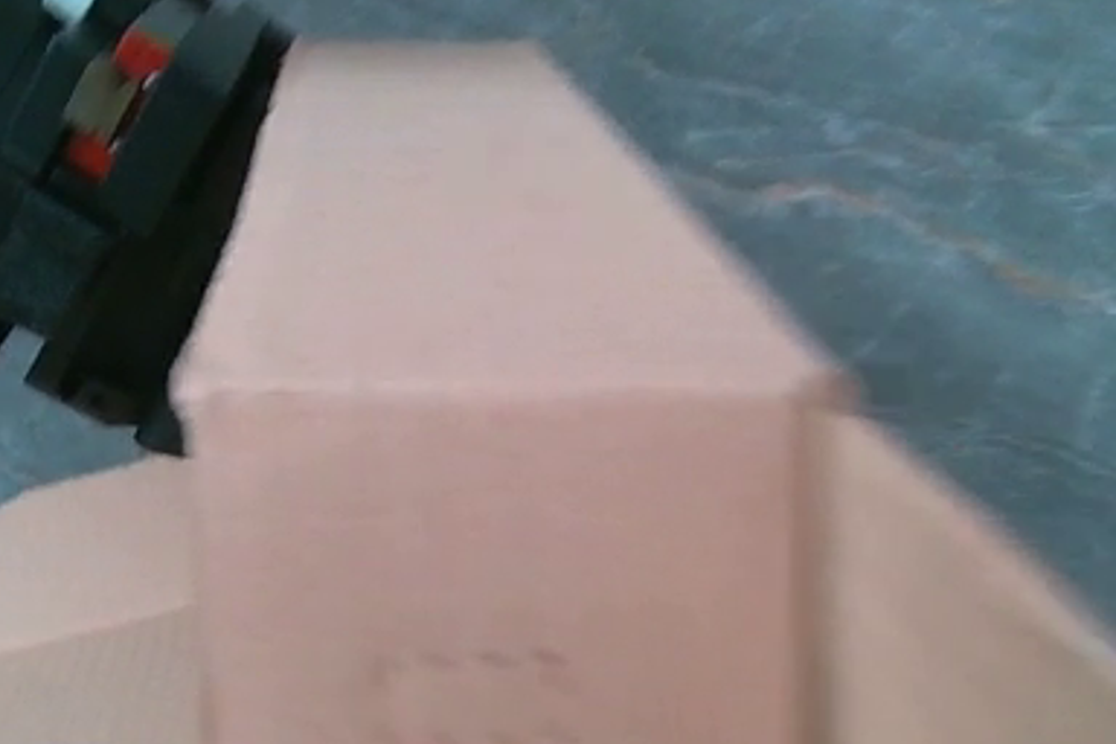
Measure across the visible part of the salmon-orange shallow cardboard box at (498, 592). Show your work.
Physical size ≈ 3.5 cm
Opposite edges: (201, 592), (803, 592)
Apparent size = 803 − 201 = 602 px
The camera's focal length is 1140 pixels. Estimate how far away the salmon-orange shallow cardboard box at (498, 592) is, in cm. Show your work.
Depth = focal length × physical size / apparent size = 1140 × 3.5 / 602 = 6.6 cm
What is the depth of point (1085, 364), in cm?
24.6
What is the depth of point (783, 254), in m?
0.275
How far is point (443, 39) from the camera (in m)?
0.340
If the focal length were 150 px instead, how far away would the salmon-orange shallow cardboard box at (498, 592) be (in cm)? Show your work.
Depth = focal length × physical size / apparent size = 150 × 3.5 / 602 = 0.9 cm
